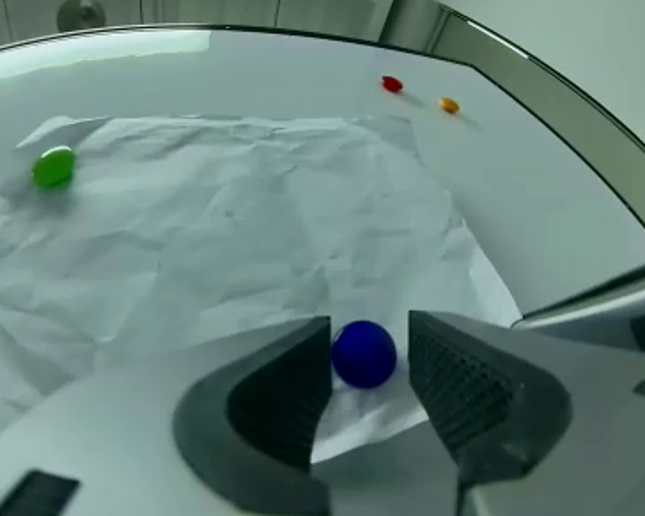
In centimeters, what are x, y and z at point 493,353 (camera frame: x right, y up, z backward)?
(4.9, -3.2, -7.2)

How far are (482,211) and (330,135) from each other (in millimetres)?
140

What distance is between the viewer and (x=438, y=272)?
0.500 ft

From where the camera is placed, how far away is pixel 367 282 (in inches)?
5.57

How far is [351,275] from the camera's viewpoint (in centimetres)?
14.2

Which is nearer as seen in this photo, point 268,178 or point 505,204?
point 268,178

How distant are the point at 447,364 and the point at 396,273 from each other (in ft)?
0.212

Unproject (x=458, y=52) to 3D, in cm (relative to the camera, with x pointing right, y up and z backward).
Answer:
(77.1, 116.8, -110.6)

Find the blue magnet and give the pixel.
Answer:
[364, 351]

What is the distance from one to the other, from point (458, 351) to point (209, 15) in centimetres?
163.8

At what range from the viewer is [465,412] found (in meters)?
0.081

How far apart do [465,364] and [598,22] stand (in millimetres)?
1210

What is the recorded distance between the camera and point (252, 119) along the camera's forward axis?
0.189 metres

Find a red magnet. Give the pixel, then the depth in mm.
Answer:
(390, 86), 268 mm

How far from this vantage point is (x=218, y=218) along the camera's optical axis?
0.469ft

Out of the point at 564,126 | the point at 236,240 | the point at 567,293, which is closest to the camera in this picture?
the point at 236,240

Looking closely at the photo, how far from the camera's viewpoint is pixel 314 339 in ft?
0.362

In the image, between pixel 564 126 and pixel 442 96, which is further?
pixel 564 126

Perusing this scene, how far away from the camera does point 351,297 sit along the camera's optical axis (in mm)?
136
